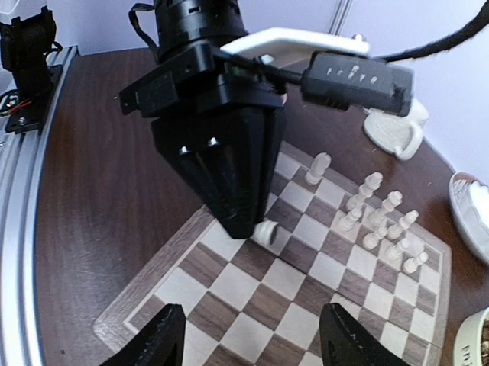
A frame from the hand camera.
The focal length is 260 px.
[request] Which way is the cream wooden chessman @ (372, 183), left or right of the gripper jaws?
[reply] right
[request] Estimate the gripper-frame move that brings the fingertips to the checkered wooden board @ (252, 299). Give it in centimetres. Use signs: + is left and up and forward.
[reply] -0.1, -7.3, 7.3
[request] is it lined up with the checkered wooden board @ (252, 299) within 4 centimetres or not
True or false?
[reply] false
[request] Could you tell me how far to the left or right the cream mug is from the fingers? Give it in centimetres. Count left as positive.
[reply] -24.8
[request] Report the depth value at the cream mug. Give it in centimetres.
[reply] 37.9
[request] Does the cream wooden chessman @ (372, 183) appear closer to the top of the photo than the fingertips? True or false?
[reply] true
